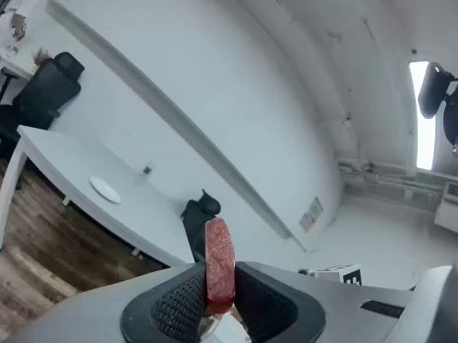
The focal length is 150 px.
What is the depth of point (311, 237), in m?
2.400
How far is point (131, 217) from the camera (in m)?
0.595
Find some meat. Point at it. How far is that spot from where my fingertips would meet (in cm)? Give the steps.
Where the fingertips would meet: pixel (226, 259), depth ≈ 11.0 cm
Meat: pixel (218, 262), depth ≈ 10.1 cm
Ahead = object depth − fingertip depth = 10.1 − 11.0 = -0.9 cm
Right of the fingertips ≈ -0.6 cm
Down from the fingertips ≈ -0.2 cm
Straight-line distance = √(ahead² + right² + down²) = √((-0.9)² + (-0.6)² + (-0.2)²) = 1.1 cm
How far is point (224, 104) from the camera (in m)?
1.367
